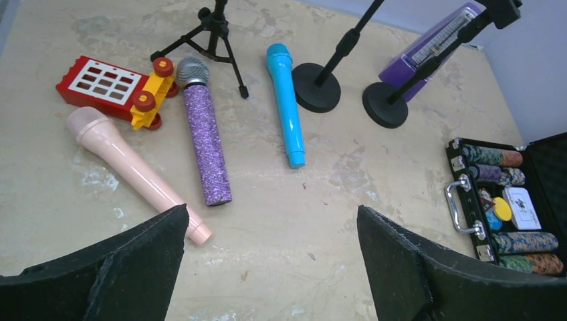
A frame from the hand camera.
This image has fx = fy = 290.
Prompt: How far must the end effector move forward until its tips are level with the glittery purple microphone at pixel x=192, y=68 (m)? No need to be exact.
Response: Roughly 0.32 metres

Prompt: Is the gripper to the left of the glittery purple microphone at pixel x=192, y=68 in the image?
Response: No

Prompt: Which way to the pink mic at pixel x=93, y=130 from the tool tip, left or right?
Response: Left

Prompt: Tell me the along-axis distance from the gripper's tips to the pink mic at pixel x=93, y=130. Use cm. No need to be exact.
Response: Roughly 19 centimetres

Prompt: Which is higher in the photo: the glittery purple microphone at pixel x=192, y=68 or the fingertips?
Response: The glittery purple microphone at pixel x=192, y=68

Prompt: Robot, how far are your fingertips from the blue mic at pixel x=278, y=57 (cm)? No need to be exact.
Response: Roughly 42 centimetres

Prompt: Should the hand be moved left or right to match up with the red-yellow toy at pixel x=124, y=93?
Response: Left

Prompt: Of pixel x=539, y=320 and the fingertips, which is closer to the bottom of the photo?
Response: Pixel x=539, y=320

